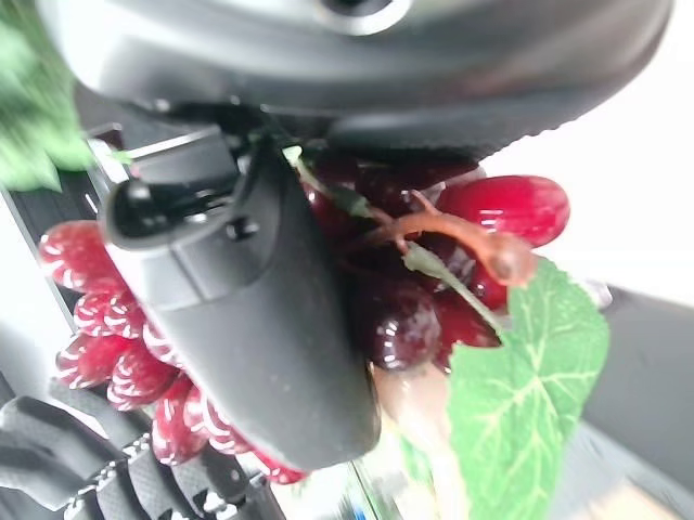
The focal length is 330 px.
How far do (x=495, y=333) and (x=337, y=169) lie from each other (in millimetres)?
58

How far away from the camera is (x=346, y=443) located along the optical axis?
8.6 centimetres

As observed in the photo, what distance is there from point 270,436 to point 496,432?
54 millimetres

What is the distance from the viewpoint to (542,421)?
0.082 m

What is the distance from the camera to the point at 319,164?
3.25 inches

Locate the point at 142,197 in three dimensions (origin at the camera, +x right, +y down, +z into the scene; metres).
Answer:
(-0.034, -0.012, 0.054)

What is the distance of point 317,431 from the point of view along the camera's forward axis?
0.257ft

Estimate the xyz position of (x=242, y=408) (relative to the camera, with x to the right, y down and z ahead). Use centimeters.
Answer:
(-2.2, 3.0, 6.9)

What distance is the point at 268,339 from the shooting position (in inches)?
2.38

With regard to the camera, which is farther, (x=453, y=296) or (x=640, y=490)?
(x=640, y=490)

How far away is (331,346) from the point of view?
0.070m

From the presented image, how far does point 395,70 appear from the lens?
1.58 inches

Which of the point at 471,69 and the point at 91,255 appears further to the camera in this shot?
the point at 91,255

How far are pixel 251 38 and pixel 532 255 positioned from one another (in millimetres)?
74

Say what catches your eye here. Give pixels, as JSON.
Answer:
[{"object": "green leaf", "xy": [527, 374]}]

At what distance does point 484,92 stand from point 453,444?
7.4 cm

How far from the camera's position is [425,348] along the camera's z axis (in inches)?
2.91

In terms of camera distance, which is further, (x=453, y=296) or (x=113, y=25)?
(x=453, y=296)
